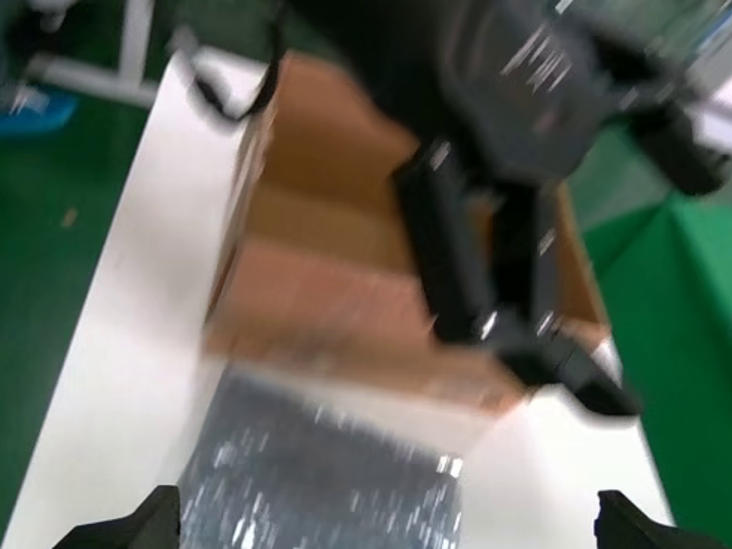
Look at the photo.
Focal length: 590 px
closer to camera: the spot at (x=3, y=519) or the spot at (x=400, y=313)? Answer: The spot at (x=400, y=313), I think.
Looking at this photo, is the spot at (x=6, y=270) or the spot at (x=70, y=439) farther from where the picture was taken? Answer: The spot at (x=6, y=270), by depth.
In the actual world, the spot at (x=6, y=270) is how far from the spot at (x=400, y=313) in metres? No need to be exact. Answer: The distance is about 1.05 m.
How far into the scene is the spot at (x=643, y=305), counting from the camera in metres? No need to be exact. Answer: 1.06 m, roughly.
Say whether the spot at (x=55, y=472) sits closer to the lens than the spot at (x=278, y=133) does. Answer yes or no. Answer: Yes.
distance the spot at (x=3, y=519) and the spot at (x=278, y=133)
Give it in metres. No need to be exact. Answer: Approximately 0.81 m.
